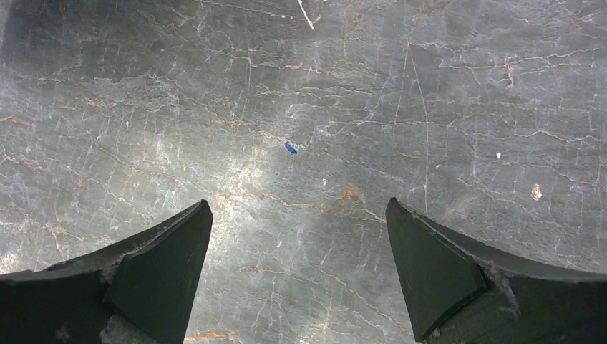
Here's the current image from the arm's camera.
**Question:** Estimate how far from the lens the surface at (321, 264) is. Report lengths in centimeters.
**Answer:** 23.8 cm, roughly.

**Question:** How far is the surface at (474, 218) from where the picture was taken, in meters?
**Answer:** Somewhere near 0.214 m.

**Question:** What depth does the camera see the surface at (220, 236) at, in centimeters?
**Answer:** Roughly 25.7 cm.

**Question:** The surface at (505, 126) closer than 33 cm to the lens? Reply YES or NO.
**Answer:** YES.

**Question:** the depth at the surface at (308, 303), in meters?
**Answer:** Roughly 0.238 m.

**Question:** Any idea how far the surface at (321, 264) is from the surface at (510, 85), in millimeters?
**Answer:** My estimate is 186 mm.

